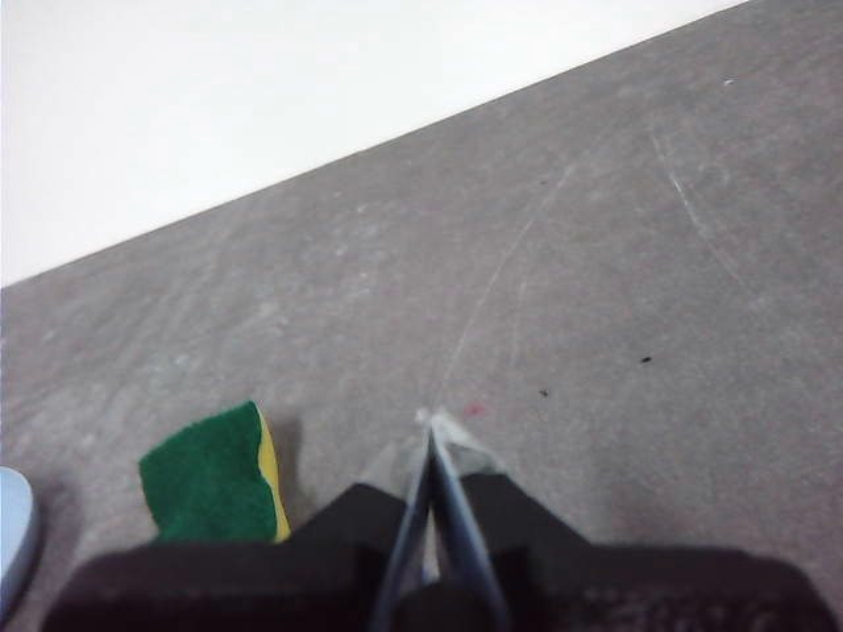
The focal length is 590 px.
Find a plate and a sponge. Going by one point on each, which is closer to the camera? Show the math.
Plate: pixel (12, 532), depth ≈ 34.1 cm
Sponge: pixel (212, 477), depth ≈ 28.9 cm
Depths: 28.9 < 34.1
Answer: sponge
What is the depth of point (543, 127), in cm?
58.7
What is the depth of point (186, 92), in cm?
68.7
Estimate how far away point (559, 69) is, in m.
0.692
